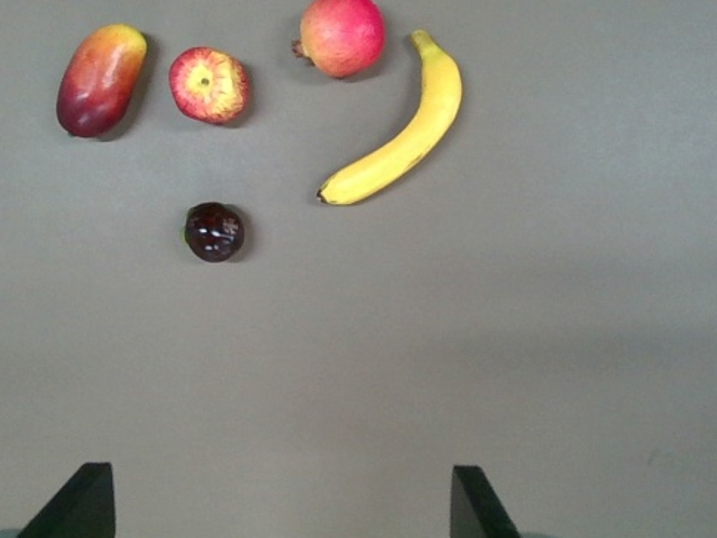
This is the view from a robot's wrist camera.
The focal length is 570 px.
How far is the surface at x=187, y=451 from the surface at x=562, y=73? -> about 56.6 cm
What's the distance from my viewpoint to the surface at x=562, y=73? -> about 58.2 cm
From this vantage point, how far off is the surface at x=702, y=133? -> about 58.7 cm
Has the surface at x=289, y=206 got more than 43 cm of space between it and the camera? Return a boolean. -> true
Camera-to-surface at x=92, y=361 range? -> about 62.5 cm
